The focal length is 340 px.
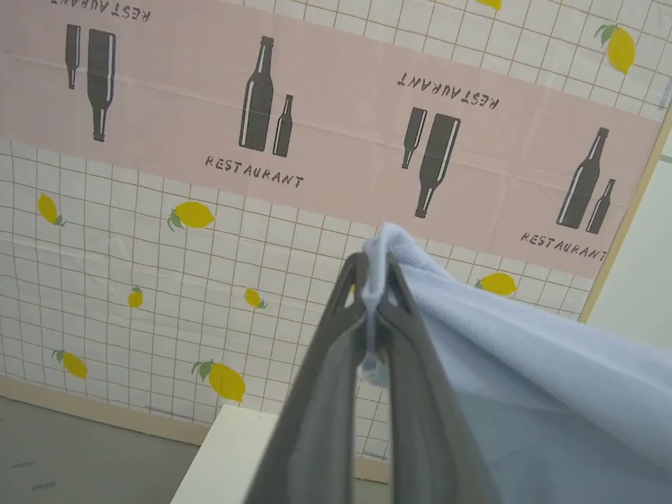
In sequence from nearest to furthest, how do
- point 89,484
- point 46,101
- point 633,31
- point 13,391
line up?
point 633,31
point 46,101
point 89,484
point 13,391

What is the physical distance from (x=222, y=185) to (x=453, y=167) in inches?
16.60

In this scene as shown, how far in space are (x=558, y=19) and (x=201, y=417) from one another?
1.060m

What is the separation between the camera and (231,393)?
2.565 ft

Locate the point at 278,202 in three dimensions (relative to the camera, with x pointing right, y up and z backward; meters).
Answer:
(-0.107, 0.093, -0.641)

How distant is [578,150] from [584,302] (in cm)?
30.3

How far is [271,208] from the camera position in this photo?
0.646m

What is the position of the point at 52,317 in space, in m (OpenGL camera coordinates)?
(-0.604, -0.140, -0.750)

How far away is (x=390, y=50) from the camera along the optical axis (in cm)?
54.7

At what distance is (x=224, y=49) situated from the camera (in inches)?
22.14

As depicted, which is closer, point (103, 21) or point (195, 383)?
point (103, 21)

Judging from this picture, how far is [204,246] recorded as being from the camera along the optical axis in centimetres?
67.7

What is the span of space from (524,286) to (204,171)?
65.0cm

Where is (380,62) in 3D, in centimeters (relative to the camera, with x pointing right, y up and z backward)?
(7.3, 31.6, -55.4)

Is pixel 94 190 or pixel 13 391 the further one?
pixel 13 391

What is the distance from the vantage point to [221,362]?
0.758m

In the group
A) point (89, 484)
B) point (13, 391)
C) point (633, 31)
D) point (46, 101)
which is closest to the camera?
point (633, 31)

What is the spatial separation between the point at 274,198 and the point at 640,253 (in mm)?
892

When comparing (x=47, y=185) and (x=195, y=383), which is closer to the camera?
(x=47, y=185)

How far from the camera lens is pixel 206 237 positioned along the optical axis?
0.671 metres

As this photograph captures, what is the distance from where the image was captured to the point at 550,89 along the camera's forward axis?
1.804ft

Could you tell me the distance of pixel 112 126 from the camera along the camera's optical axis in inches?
24.21

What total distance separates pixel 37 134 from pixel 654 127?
111.9 centimetres
